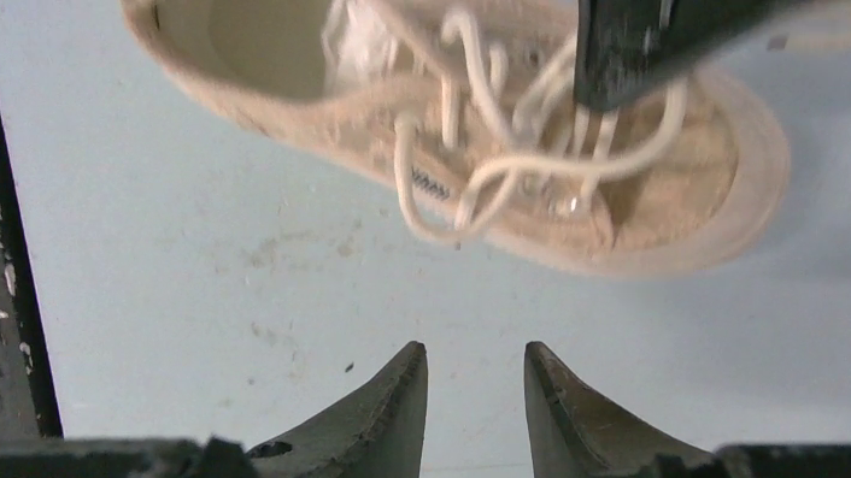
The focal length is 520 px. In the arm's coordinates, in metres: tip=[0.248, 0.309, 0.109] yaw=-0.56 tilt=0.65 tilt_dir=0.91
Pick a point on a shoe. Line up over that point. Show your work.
Shoe: at (412, 89)
Going straight down, the gripper lands at: (460, 276)
Gap right in the image ≈ -0.015 m
Gap up in the image ≈ 0.075 m
Image right, in the arm's axes = (cos(yaw), sin(yaw)) = (cos(-0.56), sin(-0.56)) = (0.847, -0.531)
Image up, in the arm's axes = (-sin(yaw), cos(yaw)) = (0.531, 0.847)
Move = gap right × image right + gap up × image up = -0.015 × (0.847, -0.531) + 0.075 × (0.531, 0.847) = (0.027, 0.071) m
Goal = tip + move = (0.248, 0.309) + (0.027, 0.071) = (0.275, 0.380) m
Length of the move = √(0.027² + 0.071²) = 0.076 m
Lined up already (within 0.02 m)? 0.076 ≥ 0.02, so no
